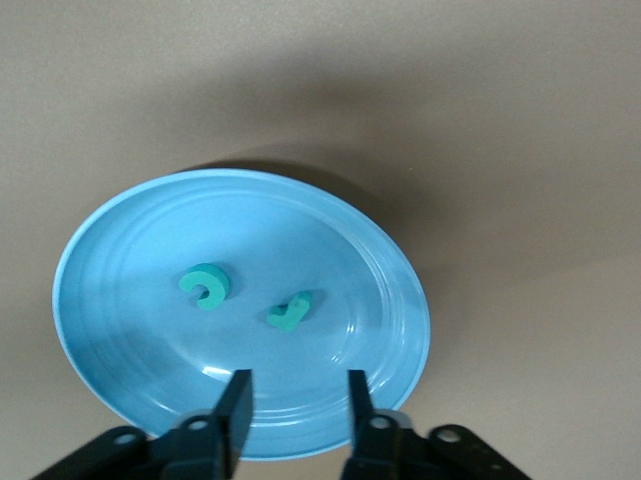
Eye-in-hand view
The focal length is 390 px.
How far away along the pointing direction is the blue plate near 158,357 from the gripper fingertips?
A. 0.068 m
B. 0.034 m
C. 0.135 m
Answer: A
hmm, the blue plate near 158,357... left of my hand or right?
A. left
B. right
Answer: A
